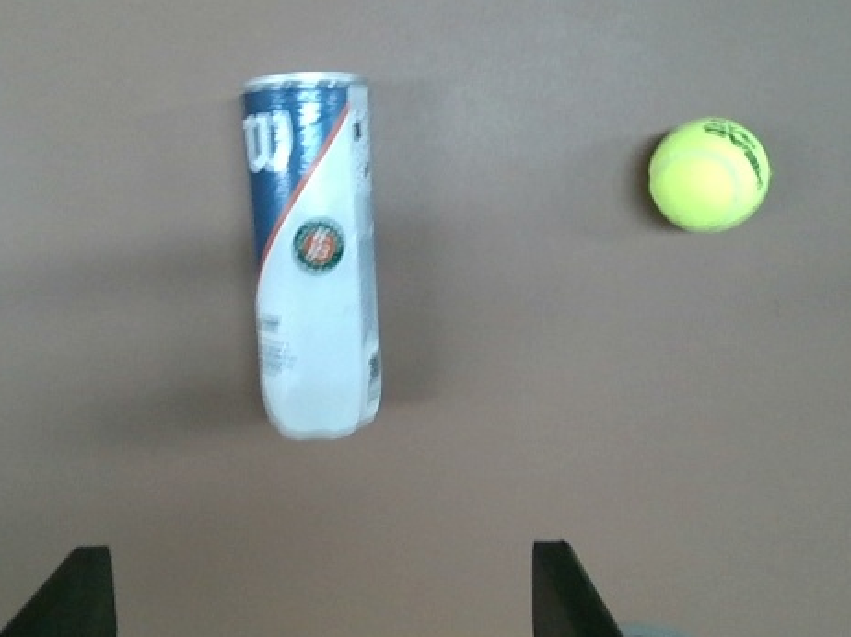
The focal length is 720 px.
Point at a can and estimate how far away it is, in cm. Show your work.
Location: (306, 118)
Edge pixels: (304, 72), (321, 436)
Size in pixels = sqrt((321 - 304)^2 + (436 - 72)^2) = 364 px
Real size: about 21.0 cm
Depth = focal length * real size / size in pixels = 720 * 21.0 / 364 = 41.5 cm
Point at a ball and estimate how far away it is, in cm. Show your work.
Location: (708, 168)
Edge pixels: (709, 118), (709, 231)
Size in pixels = 231 - 118 = 113 px
Real size: about 6.6 cm
Depth = focal length * real size / size in pixels = 720 * 6.6 / 113 = 42.1 cm
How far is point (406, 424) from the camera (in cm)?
49.6
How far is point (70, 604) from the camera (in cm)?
12.7
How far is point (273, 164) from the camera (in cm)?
40.0
